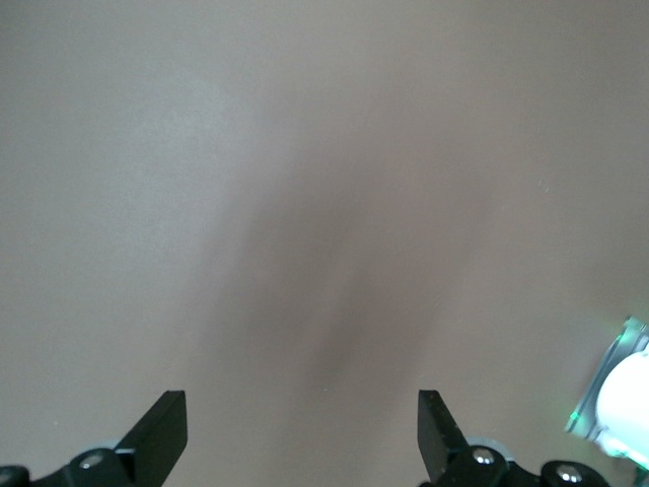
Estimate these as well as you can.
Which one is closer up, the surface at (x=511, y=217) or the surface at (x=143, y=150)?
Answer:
surface at (x=143, y=150)
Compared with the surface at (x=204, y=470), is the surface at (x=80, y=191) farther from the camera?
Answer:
no
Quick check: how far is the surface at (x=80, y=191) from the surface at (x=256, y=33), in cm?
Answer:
22.8
